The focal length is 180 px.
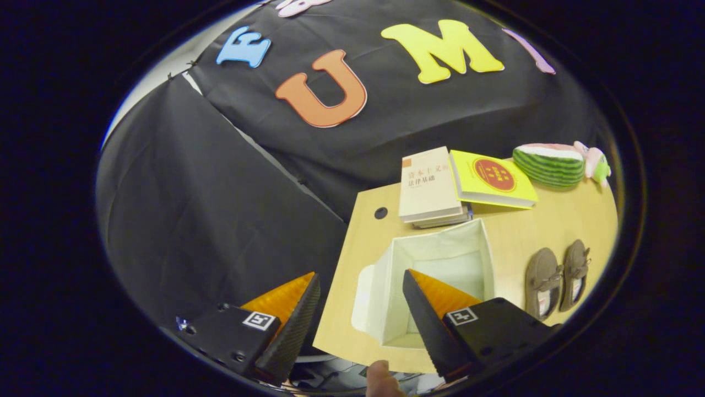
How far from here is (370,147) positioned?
68.5cm

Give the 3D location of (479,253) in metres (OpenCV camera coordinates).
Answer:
(0.309, 0.155, 0.351)

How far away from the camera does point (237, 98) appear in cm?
51.7

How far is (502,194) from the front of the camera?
321mm

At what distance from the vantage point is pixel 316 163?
0.815 m

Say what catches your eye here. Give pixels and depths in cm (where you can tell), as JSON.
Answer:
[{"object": "watermelon plush", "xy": [551, 164]}, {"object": "white storage box", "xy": [440, 250], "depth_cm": 37.5}, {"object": "wooden table", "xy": [529, 226]}]

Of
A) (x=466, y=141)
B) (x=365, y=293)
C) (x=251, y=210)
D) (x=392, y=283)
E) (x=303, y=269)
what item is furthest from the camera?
(x=303, y=269)

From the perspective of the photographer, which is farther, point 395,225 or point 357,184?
point 357,184

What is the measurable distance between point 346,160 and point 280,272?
694 mm

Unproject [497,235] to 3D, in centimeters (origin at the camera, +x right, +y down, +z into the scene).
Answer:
(36.9, 10.7, 35.0)

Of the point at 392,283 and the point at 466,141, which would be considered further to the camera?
the point at 466,141

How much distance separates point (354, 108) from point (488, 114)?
499 millimetres

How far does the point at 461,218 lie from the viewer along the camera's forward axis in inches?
16.10

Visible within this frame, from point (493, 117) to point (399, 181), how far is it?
53.3cm

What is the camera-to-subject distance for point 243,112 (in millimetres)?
583

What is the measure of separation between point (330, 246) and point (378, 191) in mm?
484

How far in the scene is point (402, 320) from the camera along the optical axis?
29.8 cm

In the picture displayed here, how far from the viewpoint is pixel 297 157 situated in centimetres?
81.3
